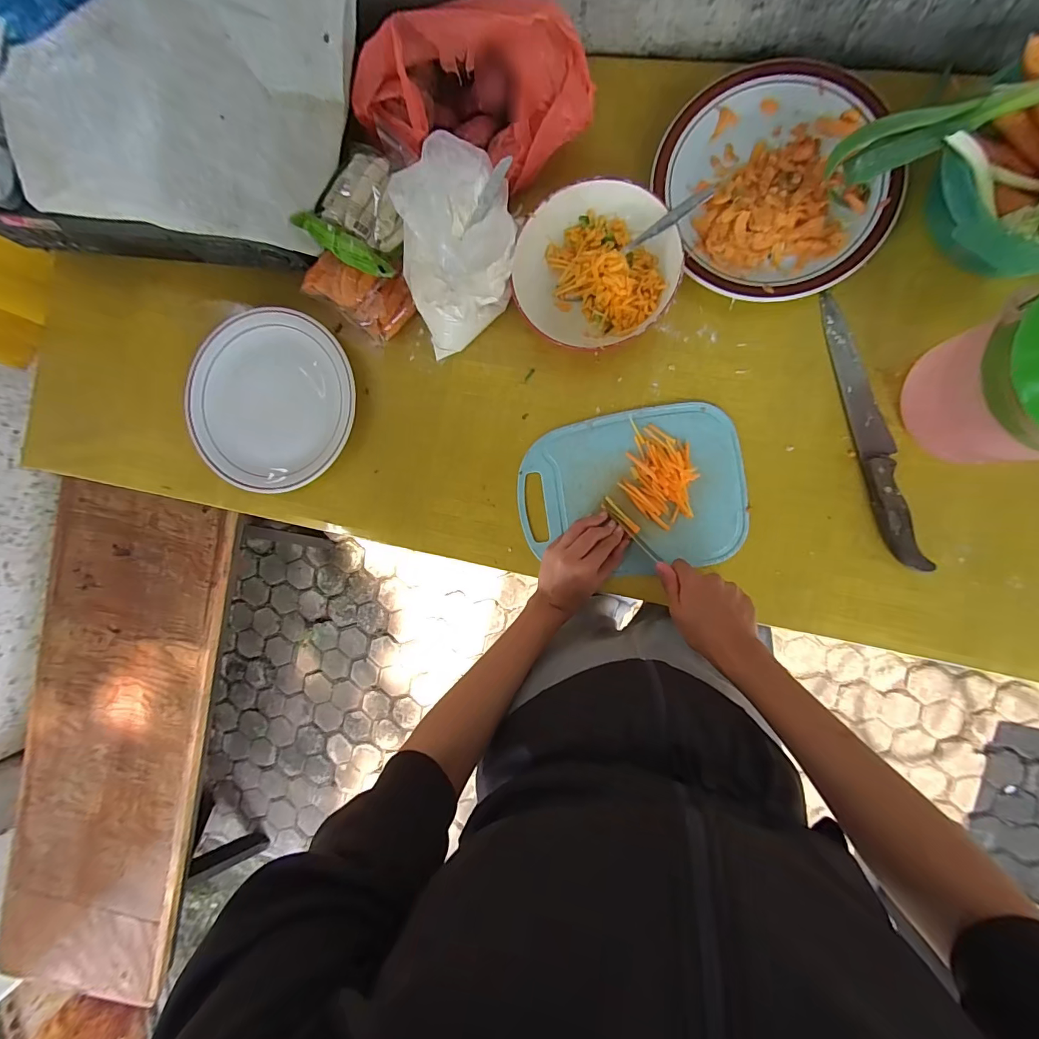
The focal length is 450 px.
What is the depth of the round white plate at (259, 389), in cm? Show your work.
Opposite edges: (269, 307), (269, 494)
Real size across the line of sight ≈ 23.3 cm
Apparent size = 494 − 307 = 187 px
Depth = focal length × real size / apparent size = 450 × 23.3 / 187 = 56.1 cm
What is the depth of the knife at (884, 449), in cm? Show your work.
Opposite edges: (824, 291), (916, 571)
Real size across the line of sight ≈ 30.8 cm
Apparent size = √((916 − 824)² + (571 − 291)²) = 295 px
Depth = focal length × real size / apparent size = 450 × 30.8 / 295 = 47.0 cm
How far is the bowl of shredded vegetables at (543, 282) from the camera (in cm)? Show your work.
Opposite edges: (511, 264), (684, 264)
Real size across the line of sight ≈ 18.7 cm
Apparent size = 684 − 511 = 173 px
Depth = focal length × real size / apparent size = 450 × 18.7 / 173 = 48.6 cm
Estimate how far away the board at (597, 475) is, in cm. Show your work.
Opposite edges: (517, 484), (746, 484)
Real size across the line of sight ≈ 26.1 cm
Apparent size = 746 − 517 = 229 px
Depth = focal length × real size / apparent size = 450 × 26.1 / 229 = 51.3 cm
